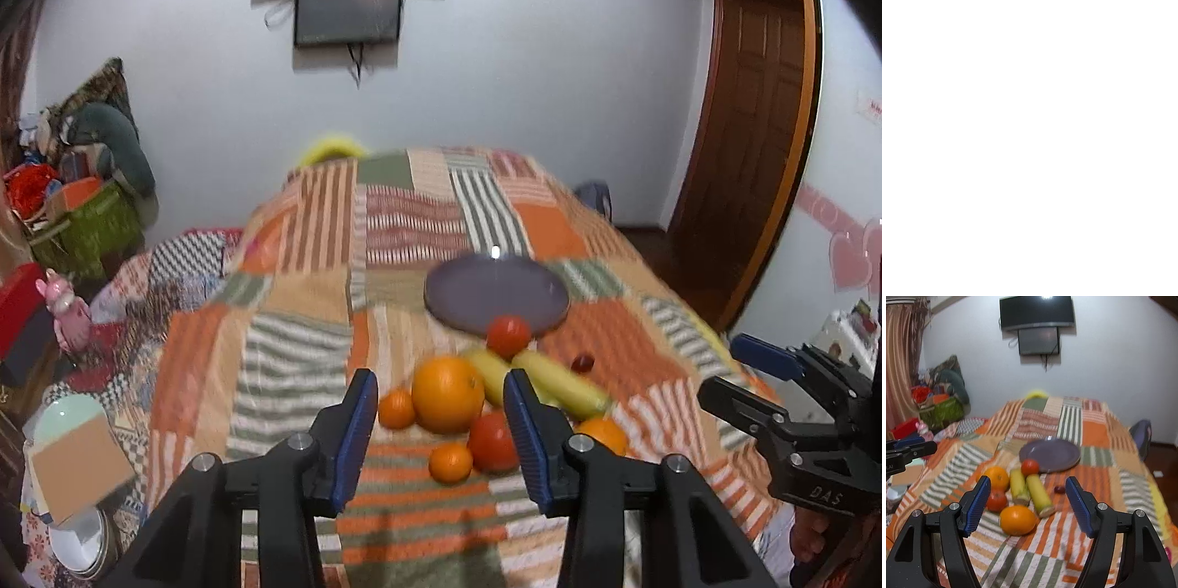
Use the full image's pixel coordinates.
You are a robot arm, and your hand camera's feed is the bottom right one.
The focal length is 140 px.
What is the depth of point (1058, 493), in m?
0.297
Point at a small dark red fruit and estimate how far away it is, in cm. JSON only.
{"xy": [1059, 489], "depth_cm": 29.6}
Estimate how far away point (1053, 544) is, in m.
0.183
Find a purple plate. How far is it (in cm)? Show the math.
Pixel: (1050, 454)
Edges: (1019, 458), (1080, 451)
Size in the image = √((1080 − 1019)² + (458 − 451)²) = 61 px
Physical size ≈ 19.1 cm
Depth = focal length × physical size / size in the image = 140 × 19.1 / 61 = 43.8 cm
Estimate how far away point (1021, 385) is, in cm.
139.0
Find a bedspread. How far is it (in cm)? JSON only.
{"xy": [1098, 475], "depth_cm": 32.9}
